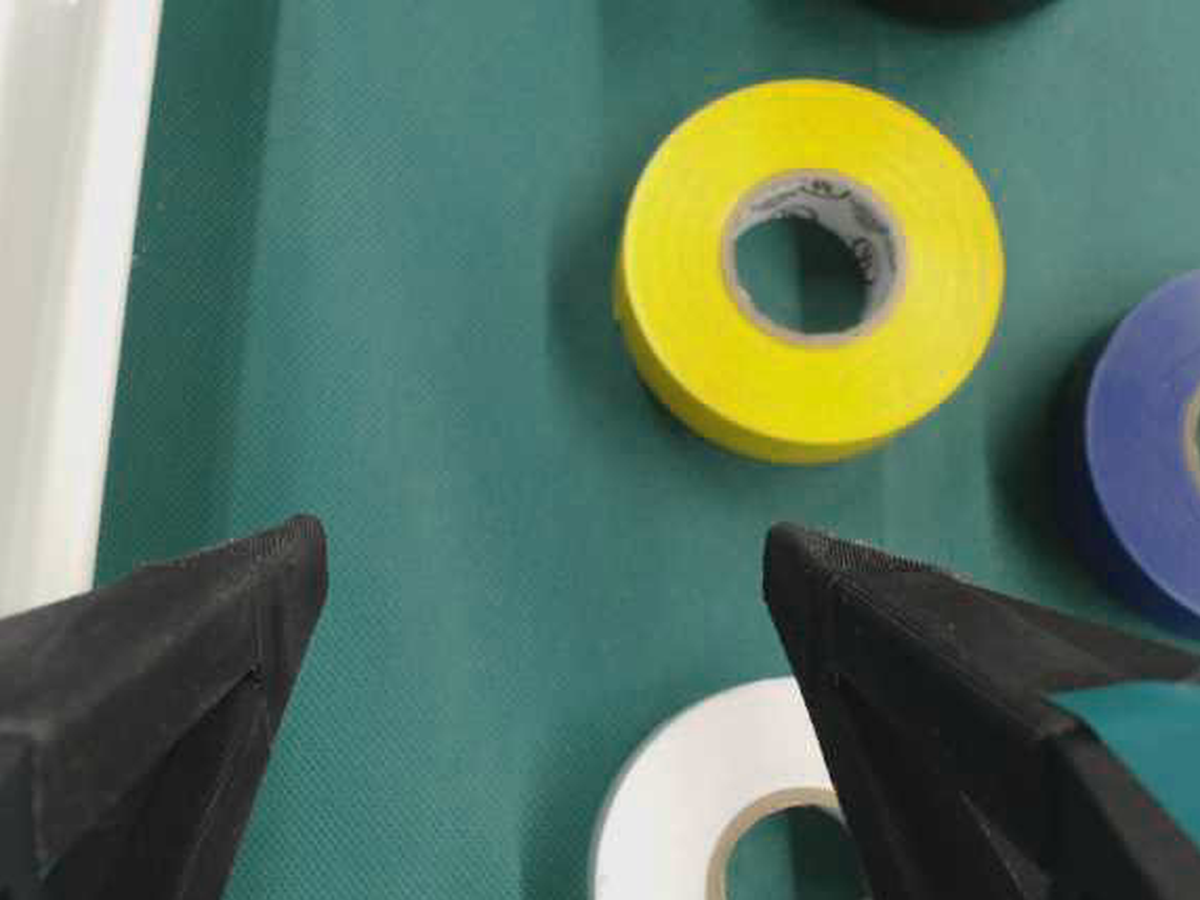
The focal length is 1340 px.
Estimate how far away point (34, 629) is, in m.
0.12
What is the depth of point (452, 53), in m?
0.28
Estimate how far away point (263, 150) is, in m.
0.28
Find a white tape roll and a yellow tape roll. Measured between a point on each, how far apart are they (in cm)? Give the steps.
White tape roll: at (734, 762), depth ≈ 24.0 cm
Yellow tape roll: at (826, 152), depth ≈ 26.3 cm
Gap across the image ≈ 11.7 cm
Depth gap = 26.3 - 24.0 = 2.3 cm
Straight-line distance = √(gap across the image² + depth gap²) = √(11.7² + 2.3²) = 11.9 cm
